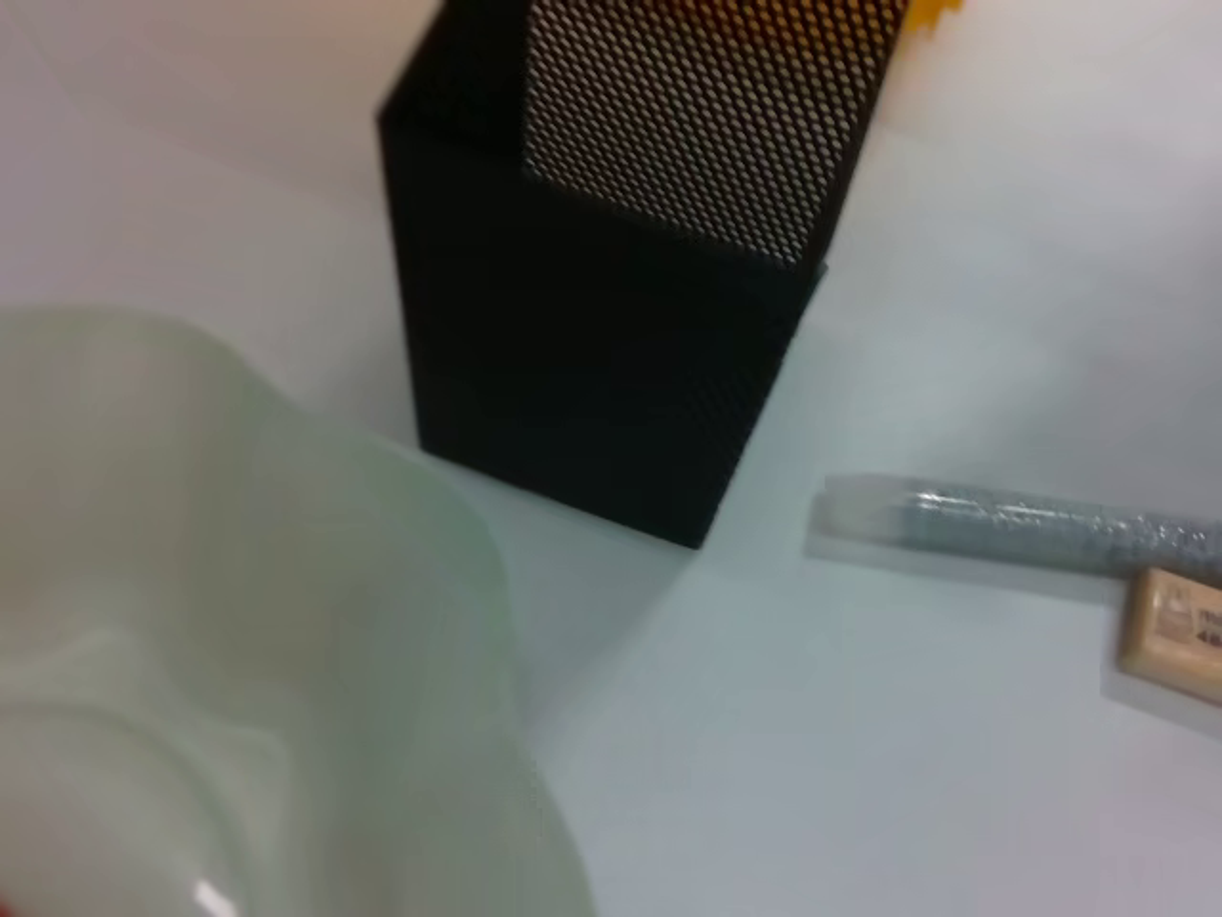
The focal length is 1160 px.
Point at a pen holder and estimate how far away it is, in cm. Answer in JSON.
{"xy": [611, 325], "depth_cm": 20.1}
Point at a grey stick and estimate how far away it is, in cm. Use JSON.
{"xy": [1022, 522], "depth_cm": 26.6}
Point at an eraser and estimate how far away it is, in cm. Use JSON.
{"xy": [1184, 627], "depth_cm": 25.7}
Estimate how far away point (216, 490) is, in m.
0.230
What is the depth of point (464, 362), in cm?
22.8
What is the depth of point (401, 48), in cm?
32.8
